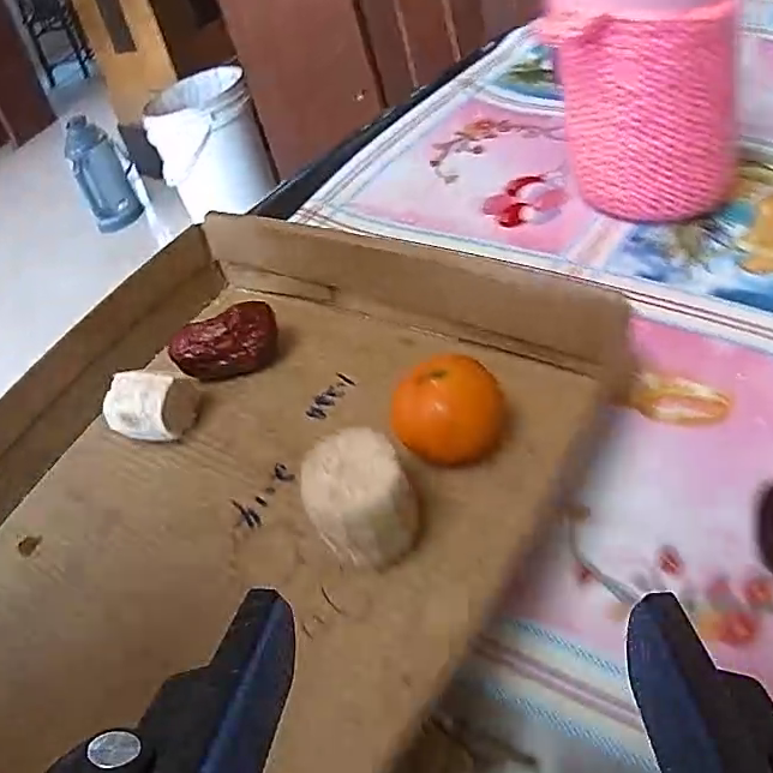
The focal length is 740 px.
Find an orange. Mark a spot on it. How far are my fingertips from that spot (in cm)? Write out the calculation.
Where the fingertips would meet: at (463, 616), depth ≈ 12.9 cm
Orange: at (451, 411), depth ≈ 22.2 cm
Ahead = object depth - fingertip depth = 22.2 - 12.9 = 9.3 cm
Right of the fingertips ≈ -0.3 cm
Down from the fingertips ≈ -3.7 cm
Distance = sqrt(ahead^2 + right^2 + down^2) = sqrt(9.3^2 + (-0.3)^2 + (-3.7)^2) = 10.0 cm
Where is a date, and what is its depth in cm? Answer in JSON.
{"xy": [238, 340], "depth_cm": 27.3}
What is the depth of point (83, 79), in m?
3.444
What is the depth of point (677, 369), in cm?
25.4
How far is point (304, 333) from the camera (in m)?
0.297
